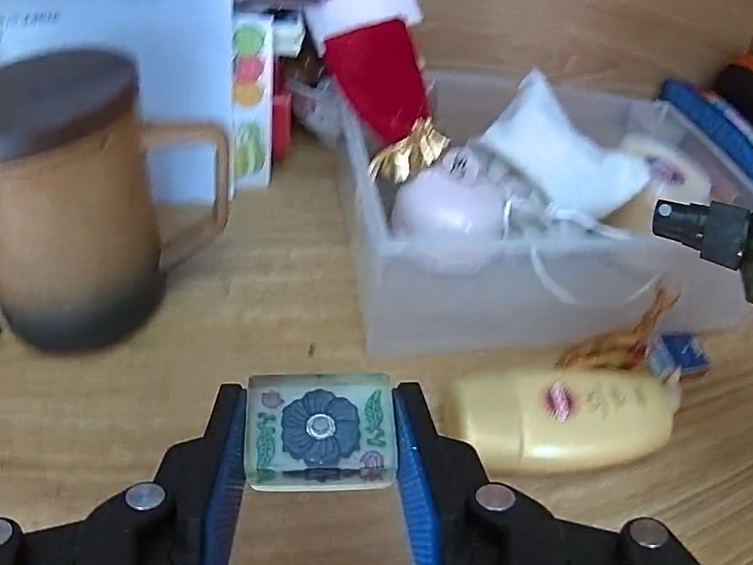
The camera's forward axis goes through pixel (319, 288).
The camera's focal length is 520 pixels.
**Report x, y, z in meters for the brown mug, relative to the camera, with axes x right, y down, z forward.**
(-0.091, -0.039, 0.145)

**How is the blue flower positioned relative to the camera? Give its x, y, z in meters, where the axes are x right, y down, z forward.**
(-0.001, 0.034, 0.110)

